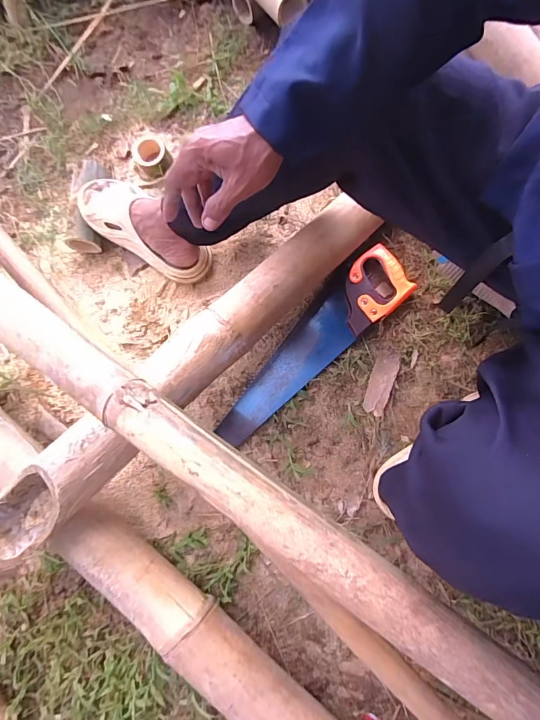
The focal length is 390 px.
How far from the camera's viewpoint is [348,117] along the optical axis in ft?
1.254

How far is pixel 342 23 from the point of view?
0.315 meters

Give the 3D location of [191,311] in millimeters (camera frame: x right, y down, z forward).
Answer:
(-131, -90, 754)

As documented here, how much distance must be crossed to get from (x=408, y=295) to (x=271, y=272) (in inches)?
9.80

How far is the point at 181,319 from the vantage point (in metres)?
0.758

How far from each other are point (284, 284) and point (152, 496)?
413 millimetres

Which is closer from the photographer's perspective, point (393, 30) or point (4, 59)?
point (393, 30)

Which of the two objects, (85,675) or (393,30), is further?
(85,675)

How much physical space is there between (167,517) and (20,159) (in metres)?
0.786

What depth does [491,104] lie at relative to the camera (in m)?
0.368

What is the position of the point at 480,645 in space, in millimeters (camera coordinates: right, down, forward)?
(199, 265, 336)

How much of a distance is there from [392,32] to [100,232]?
60.9 cm

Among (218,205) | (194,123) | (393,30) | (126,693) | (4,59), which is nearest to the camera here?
(393,30)

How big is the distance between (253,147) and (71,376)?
0.306 m

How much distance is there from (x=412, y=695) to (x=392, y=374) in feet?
1.487

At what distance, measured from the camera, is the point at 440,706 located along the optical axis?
496 millimetres

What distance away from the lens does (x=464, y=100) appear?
14.67 inches

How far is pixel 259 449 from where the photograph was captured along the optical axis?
0.690 m

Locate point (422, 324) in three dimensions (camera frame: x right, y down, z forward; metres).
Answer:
(0.286, -0.067, 0.681)

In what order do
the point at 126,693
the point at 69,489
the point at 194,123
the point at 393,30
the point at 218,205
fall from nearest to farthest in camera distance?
the point at 393,30 < the point at 218,205 < the point at 69,489 < the point at 126,693 < the point at 194,123

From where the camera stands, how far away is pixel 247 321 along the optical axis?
613mm

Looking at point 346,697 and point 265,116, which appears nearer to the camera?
point 265,116

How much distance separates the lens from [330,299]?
0.717 m
